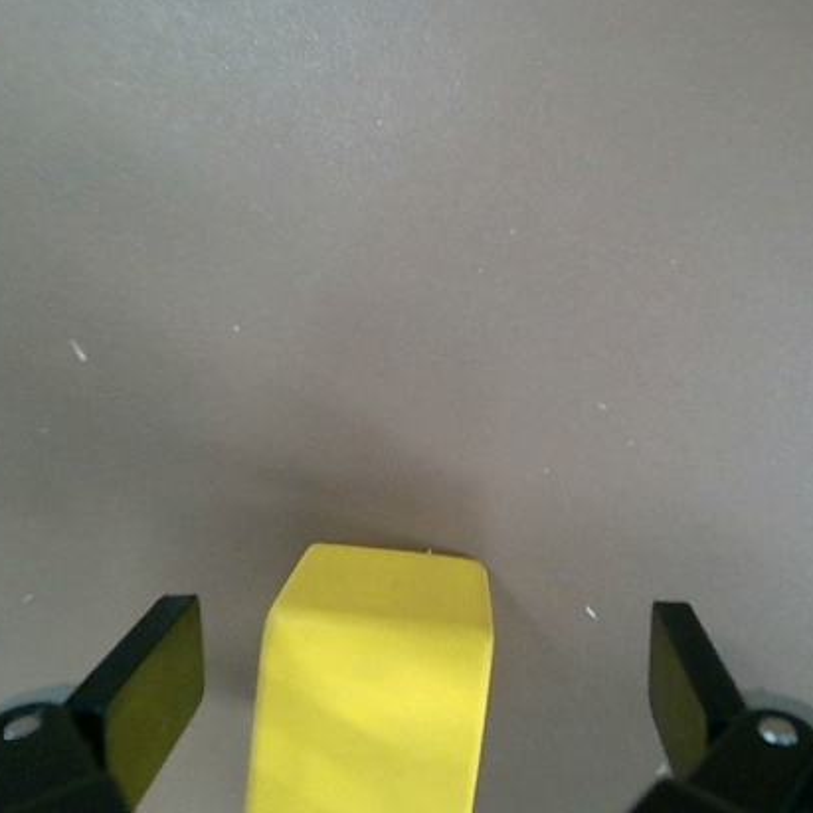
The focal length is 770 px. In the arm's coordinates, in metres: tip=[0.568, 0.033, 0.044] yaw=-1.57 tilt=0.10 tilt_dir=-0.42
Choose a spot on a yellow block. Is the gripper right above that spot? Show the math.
Yellow block: at (374, 663)
Where the gripper would land: (433, 614)
Gap right in the picture ~ -0.012 m
Gap up in the picture ~ -0.007 m
Picture right, in the arm's axes = (cos(yaw), sin(yaw)) = (cos(-1.57), sin(-1.57)) = (0.001, -1.000)
Picture up, in the arm's axes = (-sin(yaw), cos(yaw)) = (1.000, 0.001)
Move = gap right * picture right + gap up * picture up = -0.012 * (0.001, -1.000) + (-0.007) * (1.000, 0.001) = (-0.007, 0.012) m
Goal = tip + move = (0.568, 0.033) + (-0.007, 0.012) = (0.561, 0.045) m
Distance to move = sqrt((-0.007)**2 + 0.012**2) = 0.014 m
Lined up (within 0.02 m)? 0.014 < 0.02, so yes
